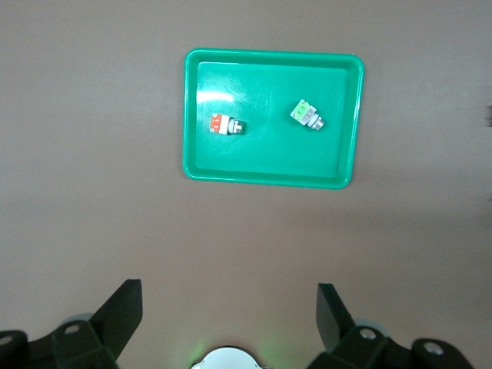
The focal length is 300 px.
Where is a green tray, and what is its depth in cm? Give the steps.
Position in the image: (255, 88)
Edge pixels: (183, 114), (357, 122)
Size in the image = sqrt((357 - 183)^2 + (122 - 114)^2) = 174 px
Real size ≈ 33.6 cm
Distance = focal length * real size / size in the image = 300 * 33.6 / 174 = 57.9 cm
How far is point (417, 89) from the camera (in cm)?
57.1
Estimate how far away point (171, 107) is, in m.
0.604
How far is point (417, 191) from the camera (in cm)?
60.9
